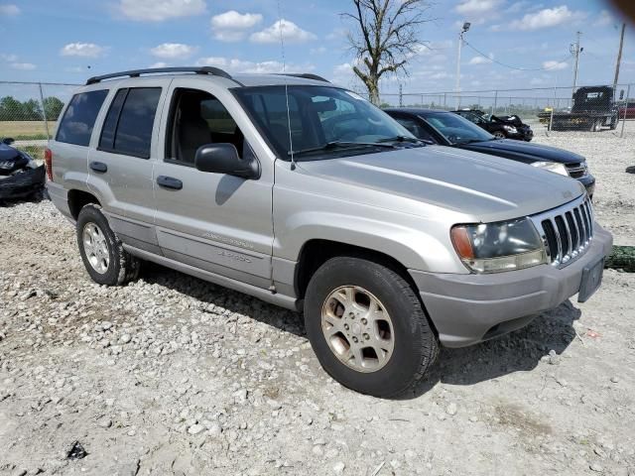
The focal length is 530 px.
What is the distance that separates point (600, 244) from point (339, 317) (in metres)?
1.75

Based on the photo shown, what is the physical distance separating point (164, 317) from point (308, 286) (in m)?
1.69

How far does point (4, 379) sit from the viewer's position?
3498mm

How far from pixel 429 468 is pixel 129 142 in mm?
3368

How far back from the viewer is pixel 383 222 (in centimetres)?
284

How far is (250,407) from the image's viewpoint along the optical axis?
3.15 metres

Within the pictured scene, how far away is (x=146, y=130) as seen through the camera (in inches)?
167

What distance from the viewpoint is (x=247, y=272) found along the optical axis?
363 centimetres

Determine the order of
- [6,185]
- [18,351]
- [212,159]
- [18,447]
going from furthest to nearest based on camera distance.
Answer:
1. [6,185]
2. [18,351]
3. [212,159]
4. [18,447]

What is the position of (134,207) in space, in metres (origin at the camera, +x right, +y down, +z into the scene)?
(-1.51, -0.25, 4.39)

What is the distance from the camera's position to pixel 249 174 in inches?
134

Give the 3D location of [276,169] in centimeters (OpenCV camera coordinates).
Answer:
(-26, -43, 333)

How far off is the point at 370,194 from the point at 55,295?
351 cm

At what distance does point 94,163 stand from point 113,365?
1.94 m

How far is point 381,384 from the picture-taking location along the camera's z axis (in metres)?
3.08

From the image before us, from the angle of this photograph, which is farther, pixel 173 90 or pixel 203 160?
pixel 173 90

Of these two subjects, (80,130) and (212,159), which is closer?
(212,159)

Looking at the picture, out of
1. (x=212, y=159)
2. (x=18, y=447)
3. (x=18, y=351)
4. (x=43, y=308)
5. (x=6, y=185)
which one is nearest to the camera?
(x=18, y=447)

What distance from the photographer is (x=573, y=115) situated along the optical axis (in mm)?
25672

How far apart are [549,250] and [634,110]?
3648 centimetres

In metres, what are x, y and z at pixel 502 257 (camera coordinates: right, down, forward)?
(0.95, 0.10, 2.72)

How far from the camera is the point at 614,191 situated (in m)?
9.35

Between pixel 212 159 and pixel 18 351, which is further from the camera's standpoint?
pixel 18 351
